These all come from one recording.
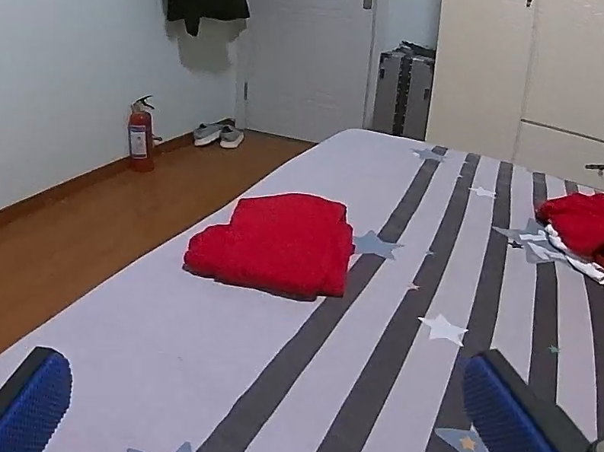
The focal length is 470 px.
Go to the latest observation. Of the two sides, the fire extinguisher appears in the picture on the left.
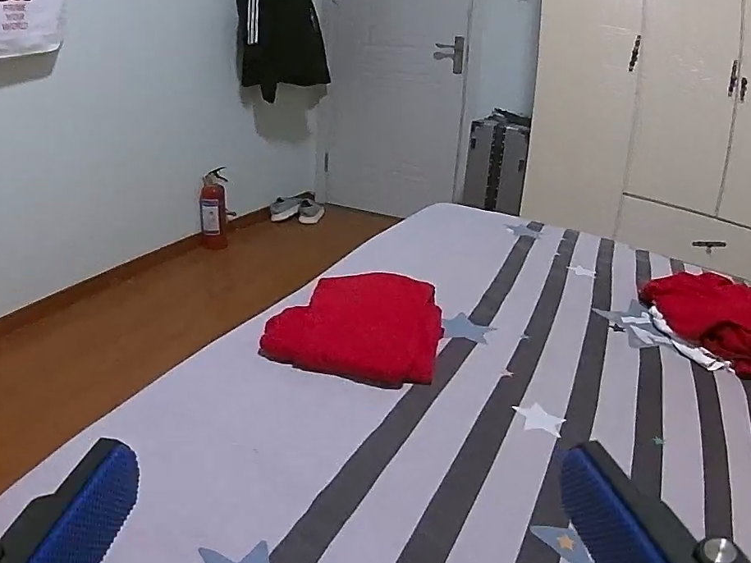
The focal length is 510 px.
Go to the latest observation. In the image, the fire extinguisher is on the left.
